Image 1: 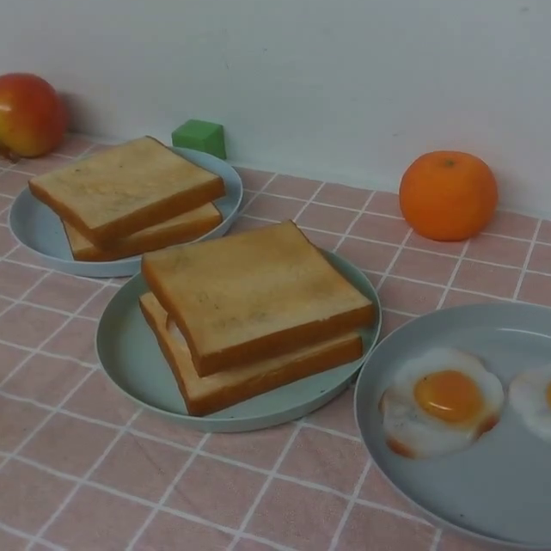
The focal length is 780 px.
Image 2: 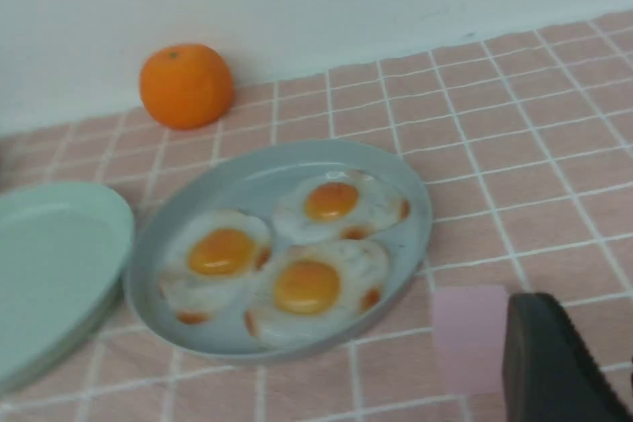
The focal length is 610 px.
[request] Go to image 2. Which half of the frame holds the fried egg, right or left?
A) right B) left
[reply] B
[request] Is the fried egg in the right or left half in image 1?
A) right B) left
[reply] A
